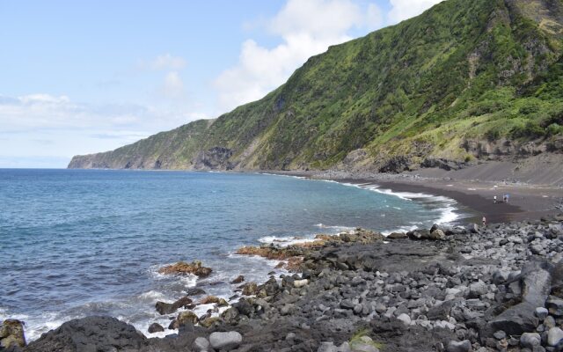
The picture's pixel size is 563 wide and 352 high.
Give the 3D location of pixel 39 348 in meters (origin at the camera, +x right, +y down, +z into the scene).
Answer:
(-7.84, 5.56, 13.67)

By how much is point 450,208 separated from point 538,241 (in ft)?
98.2

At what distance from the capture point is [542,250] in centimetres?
2019

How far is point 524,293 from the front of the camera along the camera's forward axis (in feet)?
40.1

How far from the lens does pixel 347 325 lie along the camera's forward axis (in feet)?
44.7

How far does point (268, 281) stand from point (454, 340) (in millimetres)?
13667

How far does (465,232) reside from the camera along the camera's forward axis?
31234mm

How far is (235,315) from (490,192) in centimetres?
5204

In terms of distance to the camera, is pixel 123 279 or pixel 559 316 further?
pixel 123 279

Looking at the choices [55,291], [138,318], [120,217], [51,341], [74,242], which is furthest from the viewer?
[120,217]

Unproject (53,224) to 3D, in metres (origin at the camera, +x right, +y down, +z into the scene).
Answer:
(-27.43, 5.87, 50.78)

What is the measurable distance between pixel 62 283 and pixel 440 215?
3778cm

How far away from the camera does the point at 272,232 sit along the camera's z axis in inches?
1654

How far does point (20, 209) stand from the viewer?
68.7 meters

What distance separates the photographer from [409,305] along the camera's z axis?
1466 cm

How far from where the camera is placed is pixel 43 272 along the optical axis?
92.9ft

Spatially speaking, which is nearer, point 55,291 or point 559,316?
point 559,316

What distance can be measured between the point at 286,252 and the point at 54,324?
54.3 feet

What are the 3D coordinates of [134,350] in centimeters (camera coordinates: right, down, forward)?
(-458, 543, 1315)

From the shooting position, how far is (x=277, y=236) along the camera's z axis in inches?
1574

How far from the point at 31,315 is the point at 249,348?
539 inches

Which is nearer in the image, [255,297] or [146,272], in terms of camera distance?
[255,297]

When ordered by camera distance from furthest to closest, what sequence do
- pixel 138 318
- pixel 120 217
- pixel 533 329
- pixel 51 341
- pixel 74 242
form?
1. pixel 120 217
2. pixel 74 242
3. pixel 138 318
4. pixel 51 341
5. pixel 533 329
